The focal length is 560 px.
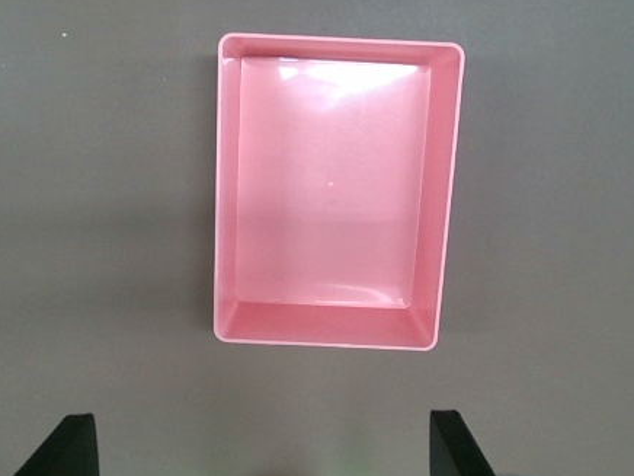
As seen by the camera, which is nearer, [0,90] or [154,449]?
[0,90]

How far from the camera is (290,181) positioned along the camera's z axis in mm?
668

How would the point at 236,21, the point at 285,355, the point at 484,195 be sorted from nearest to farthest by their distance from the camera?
the point at 236,21, the point at 484,195, the point at 285,355

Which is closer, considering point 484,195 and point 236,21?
point 236,21

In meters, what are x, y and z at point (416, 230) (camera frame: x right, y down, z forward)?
(0.120, -0.009, 0.682)

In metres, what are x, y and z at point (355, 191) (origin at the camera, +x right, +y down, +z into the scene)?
(0.046, -0.056, 0.671)

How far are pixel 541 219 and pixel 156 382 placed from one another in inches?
20.62

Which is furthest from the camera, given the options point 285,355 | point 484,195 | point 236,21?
point 285,355

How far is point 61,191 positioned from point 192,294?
7.93 inches

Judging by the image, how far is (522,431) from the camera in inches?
29.56

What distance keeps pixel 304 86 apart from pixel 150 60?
18.0 centimetres

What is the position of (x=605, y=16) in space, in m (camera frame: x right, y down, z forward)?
(0.324, -0.248, 0.626)

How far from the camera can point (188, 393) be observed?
733mm

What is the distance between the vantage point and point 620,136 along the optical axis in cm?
65.9

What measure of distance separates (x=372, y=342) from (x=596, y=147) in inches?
13.73

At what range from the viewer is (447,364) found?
72.6 centimetres

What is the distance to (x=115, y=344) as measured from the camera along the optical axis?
2.348ft

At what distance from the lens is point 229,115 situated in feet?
1.955

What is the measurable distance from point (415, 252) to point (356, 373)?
0.174 m

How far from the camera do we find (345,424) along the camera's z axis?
0.745m

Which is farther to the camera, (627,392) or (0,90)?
(627,392)

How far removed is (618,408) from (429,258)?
0.343 metres

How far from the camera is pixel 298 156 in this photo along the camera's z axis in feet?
2.167
